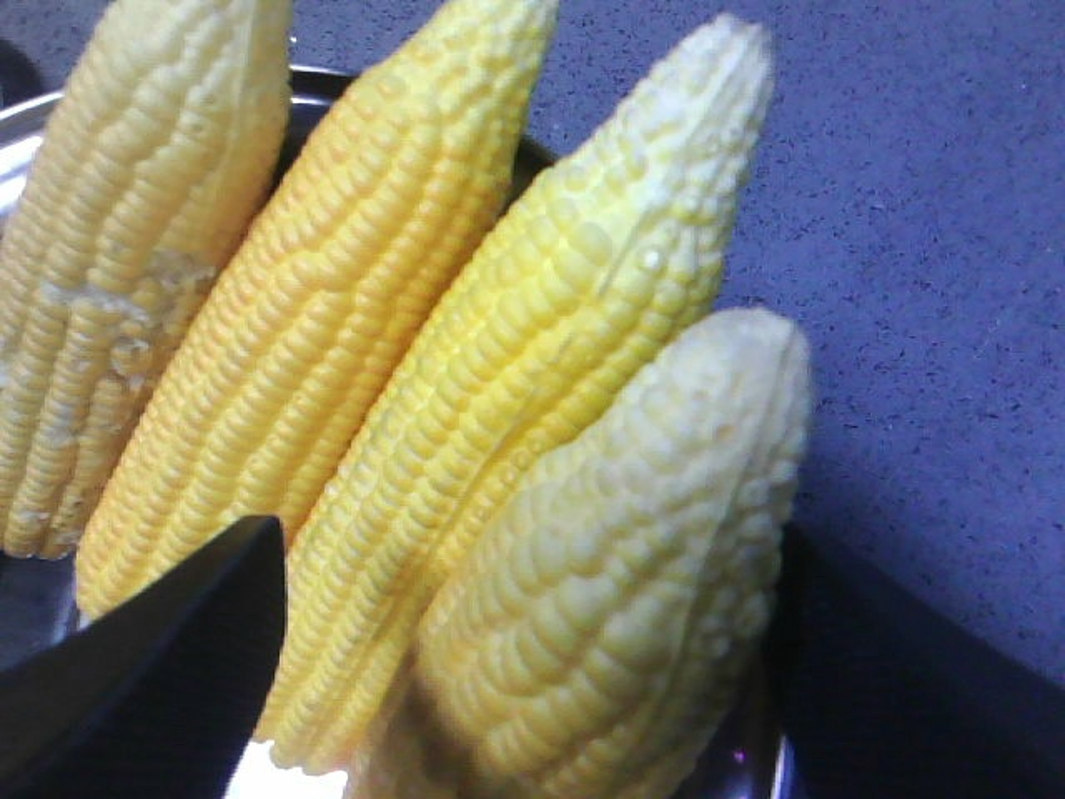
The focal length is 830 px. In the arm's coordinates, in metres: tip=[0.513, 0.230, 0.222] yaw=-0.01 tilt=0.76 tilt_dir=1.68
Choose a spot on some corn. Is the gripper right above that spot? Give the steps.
Corn: pixel (601, 265)
Going straight down, the gripper lands at: (533, 582)
Offset right in the picture ≈ 0.011 m
Offset up in the picture ≈ 0.046 m
Picture right, in the arm's axes = (cos(yaw), sin(yaw)) = (cos(-0.01), sin(-0.01)) = (1.000, -0.010)
Picture up, in the arm's axes = (-sin(yaw), cos(yaw)) = (0.010, 1.000)
Move = offset right * picture right + offset up * picture up = 0.011 * (1.000, -0.010) + 0.046 * (0.010, 1.000) = (0.011, 0.046) m
Goal = tip + move = (0.513, 0.230) + (0.011, 0.046) = (0.524, 0.276) m
Length of the move = sqrt(0.011^2 + 0.046^2) = 0.047 m
Lined up (within 0.02 m)? 0.047 >= 0.02, so no
